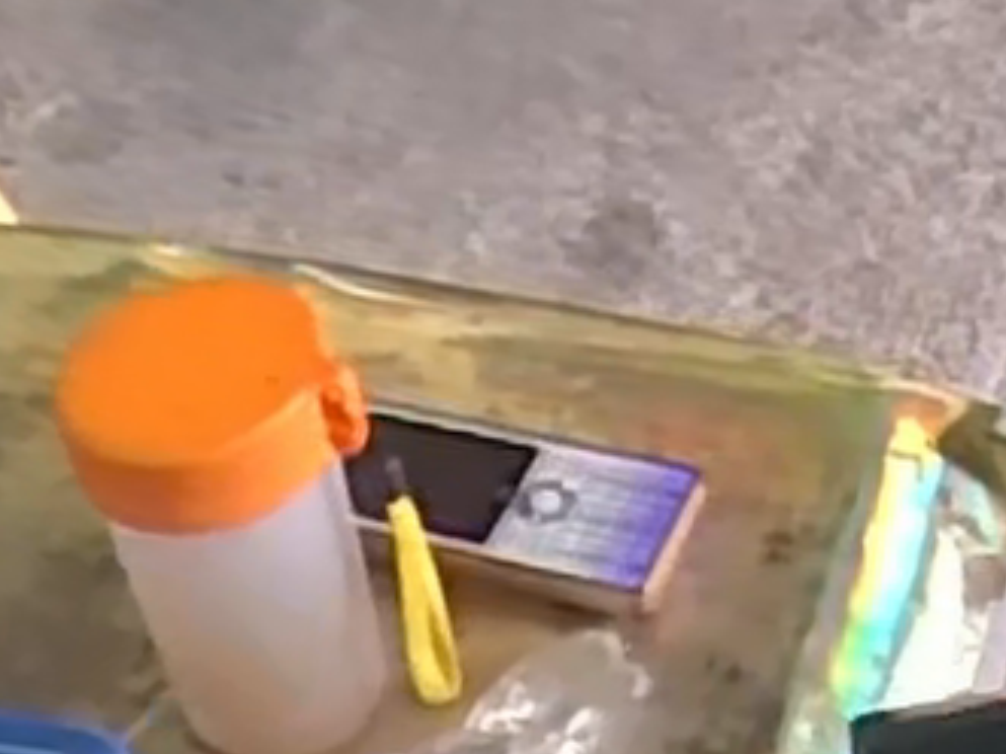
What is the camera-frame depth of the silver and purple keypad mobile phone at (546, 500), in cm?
67.8
